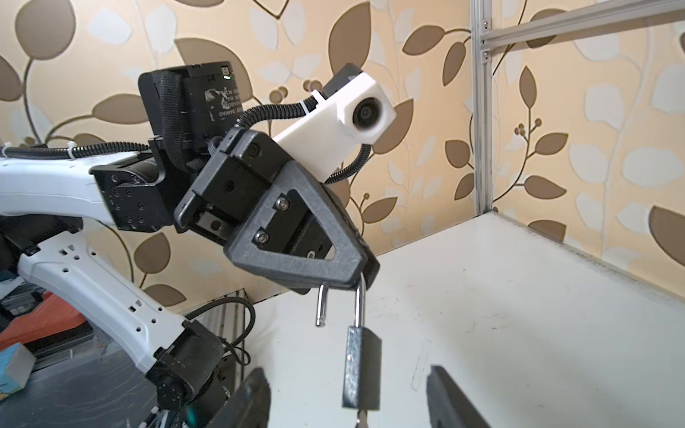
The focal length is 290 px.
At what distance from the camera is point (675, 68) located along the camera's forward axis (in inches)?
16.23

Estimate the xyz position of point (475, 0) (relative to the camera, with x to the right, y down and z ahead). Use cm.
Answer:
(31.5, -47.2, 68.3)

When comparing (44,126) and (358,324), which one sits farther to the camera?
(44,126)

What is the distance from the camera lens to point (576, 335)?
0.442m

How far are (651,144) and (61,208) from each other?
2.621 feet

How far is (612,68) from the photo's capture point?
486 mm

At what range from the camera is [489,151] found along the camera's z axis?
804 millimetres

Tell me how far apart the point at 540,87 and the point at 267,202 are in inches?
27.49

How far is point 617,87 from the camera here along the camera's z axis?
48.7 cm

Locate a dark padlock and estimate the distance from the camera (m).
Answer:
(362, 369), 0.113 m

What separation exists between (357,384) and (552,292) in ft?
1.868

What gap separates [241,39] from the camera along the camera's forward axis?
1.931 feet

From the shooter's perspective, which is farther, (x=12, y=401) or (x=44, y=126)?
(x=12, y=401)

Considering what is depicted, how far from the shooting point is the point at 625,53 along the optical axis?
0.463m

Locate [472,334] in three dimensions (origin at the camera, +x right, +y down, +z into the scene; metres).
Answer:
(0.221, 0.192, 0.487)

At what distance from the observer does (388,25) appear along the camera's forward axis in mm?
659

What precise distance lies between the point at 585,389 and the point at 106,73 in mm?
902

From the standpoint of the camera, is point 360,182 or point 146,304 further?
point 360,182
